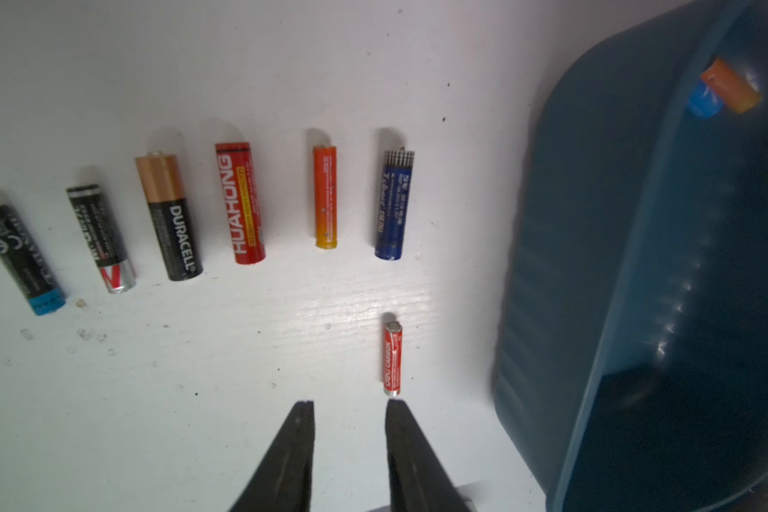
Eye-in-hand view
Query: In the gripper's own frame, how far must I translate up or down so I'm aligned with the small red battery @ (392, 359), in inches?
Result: Down by 1.4 in
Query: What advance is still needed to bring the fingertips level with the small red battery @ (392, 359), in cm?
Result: About 5.6 cm
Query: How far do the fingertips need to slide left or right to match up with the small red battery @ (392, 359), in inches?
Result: Right by 0.8 in
